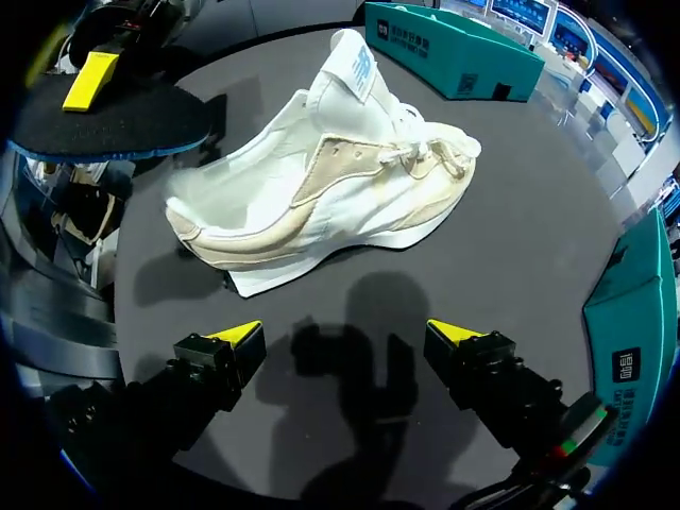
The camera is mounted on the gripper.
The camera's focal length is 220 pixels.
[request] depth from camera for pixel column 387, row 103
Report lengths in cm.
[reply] approximately 12.0 centimetres
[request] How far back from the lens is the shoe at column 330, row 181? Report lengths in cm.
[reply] approximately 12.6 centimetres
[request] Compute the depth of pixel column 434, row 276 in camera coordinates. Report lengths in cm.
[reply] approximately 19.6 centimetres
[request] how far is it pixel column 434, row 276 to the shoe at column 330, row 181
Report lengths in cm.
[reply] approximately 13.2 centimetres
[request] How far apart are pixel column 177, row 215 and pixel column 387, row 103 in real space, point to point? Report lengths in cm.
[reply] approximately 14.3 centimetres
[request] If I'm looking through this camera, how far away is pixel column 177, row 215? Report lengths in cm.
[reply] approximately 10.3 centimetres
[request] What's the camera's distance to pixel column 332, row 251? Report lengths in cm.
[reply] approximately 19.6 centimetres
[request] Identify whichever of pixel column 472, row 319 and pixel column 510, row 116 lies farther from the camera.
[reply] pixel column 510, row 116
